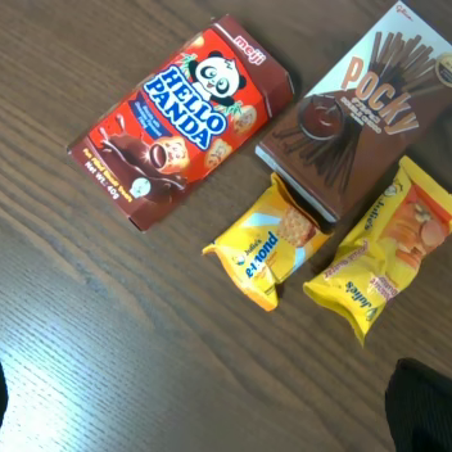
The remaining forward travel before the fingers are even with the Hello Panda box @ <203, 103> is 20.7 cm.
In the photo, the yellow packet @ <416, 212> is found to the right of the gripper.
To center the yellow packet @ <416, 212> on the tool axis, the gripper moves 15.0 cm right and 3.9 cm down.
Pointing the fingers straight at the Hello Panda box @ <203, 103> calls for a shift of 0.7 cm right and 2.8 cm up.
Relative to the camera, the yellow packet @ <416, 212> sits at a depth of 27.7 cm.
